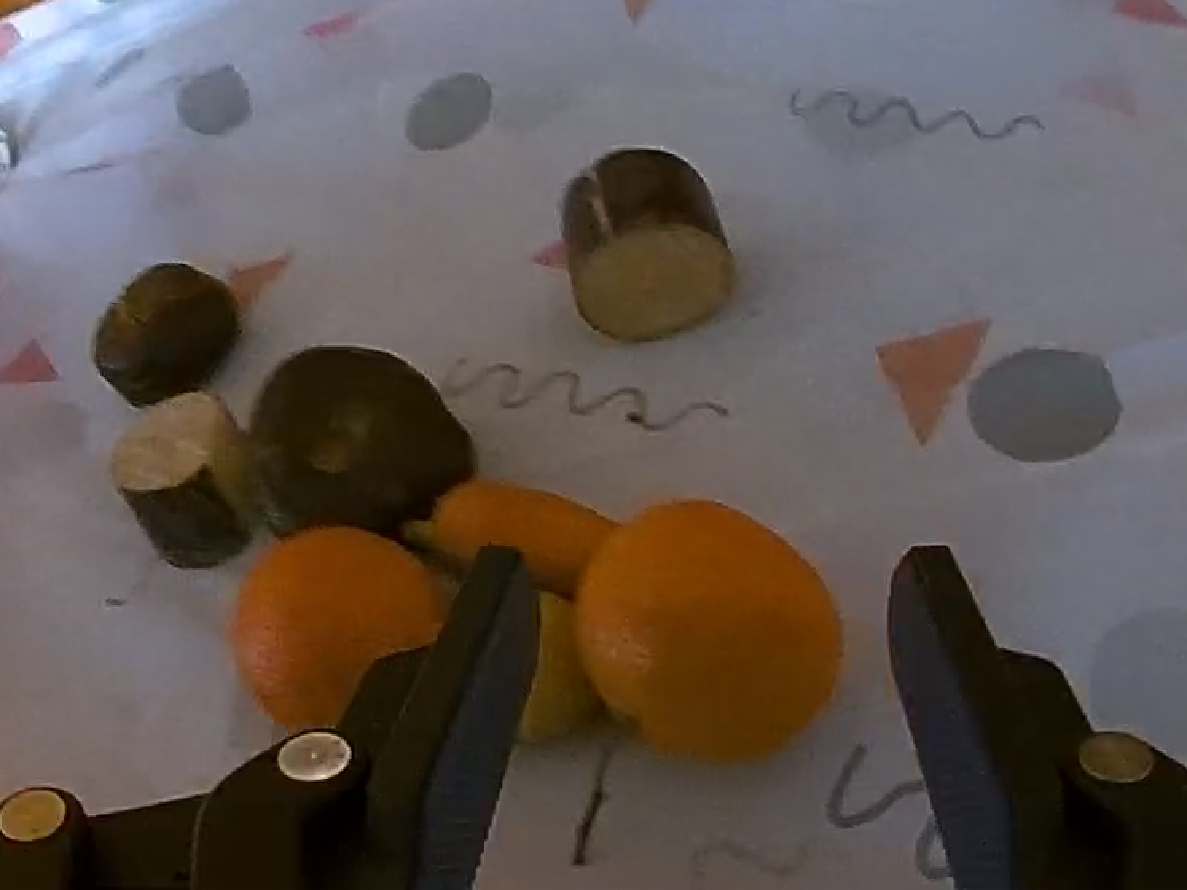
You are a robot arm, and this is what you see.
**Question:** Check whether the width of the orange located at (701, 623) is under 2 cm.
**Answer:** No.

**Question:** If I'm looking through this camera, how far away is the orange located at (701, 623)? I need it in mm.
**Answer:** 130 mm.

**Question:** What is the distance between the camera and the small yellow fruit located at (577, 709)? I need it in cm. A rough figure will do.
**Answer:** 15 cm.

